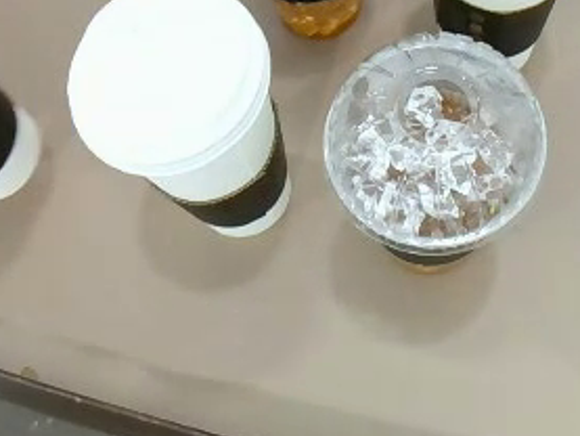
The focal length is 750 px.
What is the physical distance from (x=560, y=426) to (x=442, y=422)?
0.069 meters

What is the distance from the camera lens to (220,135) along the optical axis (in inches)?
11.83

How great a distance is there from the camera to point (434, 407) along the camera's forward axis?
0.417 m

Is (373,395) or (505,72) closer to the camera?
(505,72)

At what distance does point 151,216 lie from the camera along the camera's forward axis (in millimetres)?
476

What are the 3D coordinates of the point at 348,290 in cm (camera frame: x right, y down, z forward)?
(3.5, 4.3, 44.5)

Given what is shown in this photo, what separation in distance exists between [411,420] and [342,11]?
25.7 cm

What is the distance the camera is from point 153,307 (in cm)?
45.9

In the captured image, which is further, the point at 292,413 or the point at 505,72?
the point at 292,413

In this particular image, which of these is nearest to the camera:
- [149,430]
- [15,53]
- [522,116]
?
[522,116]

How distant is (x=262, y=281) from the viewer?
0.454m

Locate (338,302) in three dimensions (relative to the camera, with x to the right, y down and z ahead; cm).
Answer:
(2.8, 5.0, 44.3)

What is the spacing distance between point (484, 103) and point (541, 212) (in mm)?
147

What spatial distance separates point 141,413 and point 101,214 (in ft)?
0.460

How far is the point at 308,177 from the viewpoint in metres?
0.469

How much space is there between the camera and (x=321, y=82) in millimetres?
486

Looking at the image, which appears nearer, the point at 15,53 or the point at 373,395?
the point at 373,395

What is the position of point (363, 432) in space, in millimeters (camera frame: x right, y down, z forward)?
(42, 123, 419)

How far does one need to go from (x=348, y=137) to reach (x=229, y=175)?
61mm

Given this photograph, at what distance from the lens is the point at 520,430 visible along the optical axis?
406 millimetres

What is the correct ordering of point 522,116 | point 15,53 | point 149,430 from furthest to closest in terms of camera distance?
point 15,53
point 149,430
point 522,116

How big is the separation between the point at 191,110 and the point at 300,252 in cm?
17.8

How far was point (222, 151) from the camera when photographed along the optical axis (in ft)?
1.020
